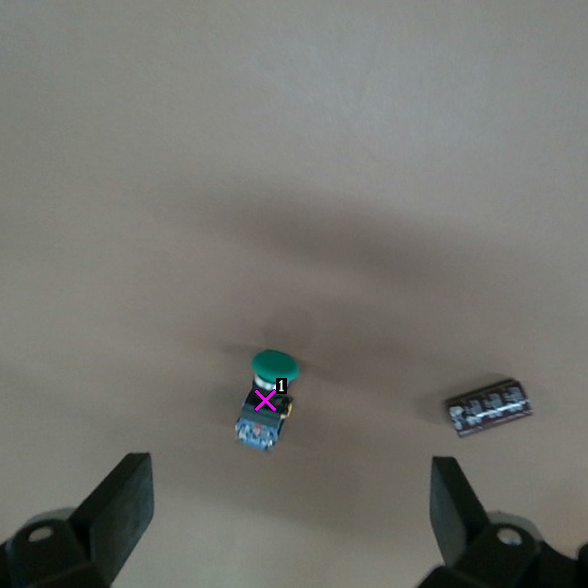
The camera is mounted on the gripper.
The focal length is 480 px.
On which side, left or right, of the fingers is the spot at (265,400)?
left
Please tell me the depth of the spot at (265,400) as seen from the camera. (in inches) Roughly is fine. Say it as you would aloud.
fifteen inches
